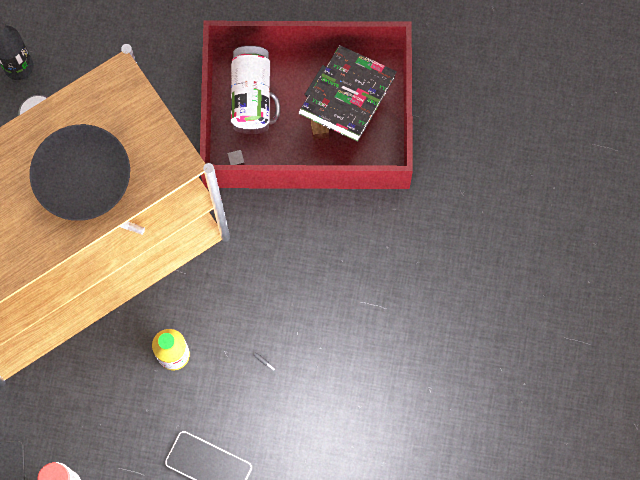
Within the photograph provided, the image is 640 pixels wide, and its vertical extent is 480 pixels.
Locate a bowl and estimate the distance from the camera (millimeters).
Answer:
[79,172], 2675 millimeters

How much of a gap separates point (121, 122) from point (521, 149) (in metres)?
0.860

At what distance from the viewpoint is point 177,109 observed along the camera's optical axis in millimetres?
3185

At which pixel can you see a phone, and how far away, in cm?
(205,460), 300.3 cm

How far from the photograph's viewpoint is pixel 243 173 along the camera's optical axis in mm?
3048

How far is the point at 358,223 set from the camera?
10.250ft

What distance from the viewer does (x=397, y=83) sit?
10.474ft

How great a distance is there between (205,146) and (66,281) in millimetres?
386

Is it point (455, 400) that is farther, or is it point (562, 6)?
point (562, 6)

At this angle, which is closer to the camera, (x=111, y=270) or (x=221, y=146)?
(x=111, y=270)

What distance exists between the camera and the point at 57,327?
3.068 meters

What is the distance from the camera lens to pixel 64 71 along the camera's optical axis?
126.22 inches

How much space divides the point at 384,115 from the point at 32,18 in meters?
0.733

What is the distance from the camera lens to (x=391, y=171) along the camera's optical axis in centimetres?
302.8

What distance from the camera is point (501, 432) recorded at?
9.911ft

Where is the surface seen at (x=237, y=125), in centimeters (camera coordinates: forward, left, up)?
(306.0, 15.6, 21.7)

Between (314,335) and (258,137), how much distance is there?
0.410m

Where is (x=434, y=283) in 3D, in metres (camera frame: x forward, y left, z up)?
(3.093, -0.220, -0.083)
